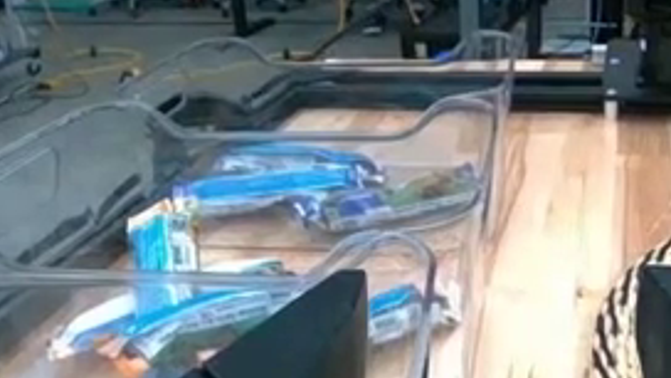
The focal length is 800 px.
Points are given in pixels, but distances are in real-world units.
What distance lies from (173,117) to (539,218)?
0.327 m

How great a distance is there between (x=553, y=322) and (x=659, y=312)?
34.3 cm

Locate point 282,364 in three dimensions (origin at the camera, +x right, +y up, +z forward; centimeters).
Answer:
(-0.5, -1.7, 7.8)

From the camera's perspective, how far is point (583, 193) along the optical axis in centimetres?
56.4

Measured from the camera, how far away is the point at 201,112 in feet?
2.345

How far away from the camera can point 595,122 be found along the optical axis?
0.693 metres

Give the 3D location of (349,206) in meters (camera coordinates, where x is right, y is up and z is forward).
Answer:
(0.011, -0.012, 0.548)

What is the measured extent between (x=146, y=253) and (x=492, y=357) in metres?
0.193

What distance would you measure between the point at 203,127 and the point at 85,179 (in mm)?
219

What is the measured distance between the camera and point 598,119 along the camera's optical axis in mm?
698

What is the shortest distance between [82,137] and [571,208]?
32.0cm

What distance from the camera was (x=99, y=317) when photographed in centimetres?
42.4

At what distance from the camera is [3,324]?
0.436 metres

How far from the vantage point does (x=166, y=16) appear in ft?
17.355

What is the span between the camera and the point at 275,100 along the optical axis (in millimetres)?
788

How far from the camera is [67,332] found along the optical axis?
43.0cm

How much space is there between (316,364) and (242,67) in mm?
733

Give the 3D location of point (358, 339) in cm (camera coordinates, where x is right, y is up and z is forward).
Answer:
(0.3, -1.8, 9.6)
